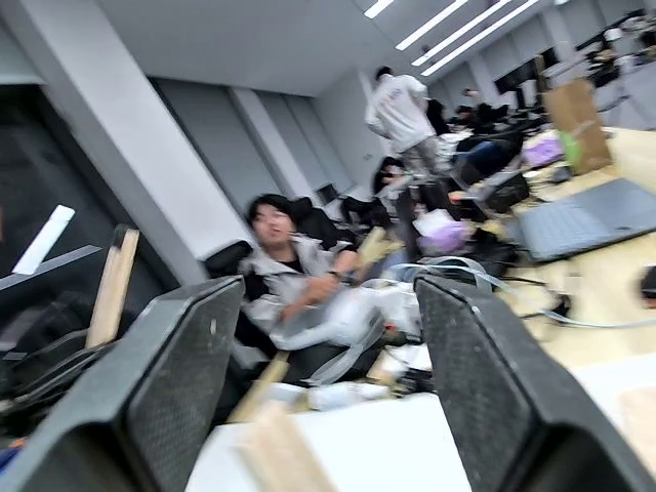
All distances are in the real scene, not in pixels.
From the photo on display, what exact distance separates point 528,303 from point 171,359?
2.046 feet

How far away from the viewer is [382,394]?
52.6 centimetres

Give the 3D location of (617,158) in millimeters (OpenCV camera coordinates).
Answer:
(897, -327, 954)

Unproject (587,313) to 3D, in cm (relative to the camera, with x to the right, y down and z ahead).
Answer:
(38.7, 7.3, 46.2)

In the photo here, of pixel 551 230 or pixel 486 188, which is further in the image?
pixel 486 188

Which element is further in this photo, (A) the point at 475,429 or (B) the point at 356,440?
(B) the point at 356,440

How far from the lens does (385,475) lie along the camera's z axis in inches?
15.32

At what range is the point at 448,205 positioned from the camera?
1100 mm

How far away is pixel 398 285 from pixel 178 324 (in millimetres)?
601

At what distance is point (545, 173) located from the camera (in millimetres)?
1201

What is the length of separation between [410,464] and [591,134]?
1110mm

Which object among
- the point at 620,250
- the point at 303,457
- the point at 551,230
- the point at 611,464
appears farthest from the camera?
the point at 551,230

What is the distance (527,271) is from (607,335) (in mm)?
257

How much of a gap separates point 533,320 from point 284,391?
1.600ft

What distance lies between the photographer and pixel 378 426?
46.7 cm

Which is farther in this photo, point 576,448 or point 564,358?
point 564,358

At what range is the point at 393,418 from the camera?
467mm

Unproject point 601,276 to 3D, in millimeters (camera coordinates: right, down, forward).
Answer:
(456, 20, 518)

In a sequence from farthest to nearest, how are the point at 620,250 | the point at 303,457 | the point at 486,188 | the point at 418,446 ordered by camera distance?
the point at 486,188, the point at 620,250, the point at 418,446, the point at 303,457

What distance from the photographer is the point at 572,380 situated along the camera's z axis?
0.179ft

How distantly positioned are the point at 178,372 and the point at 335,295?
0.669 meters

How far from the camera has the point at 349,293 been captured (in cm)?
72.5

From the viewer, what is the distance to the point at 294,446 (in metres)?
0.191
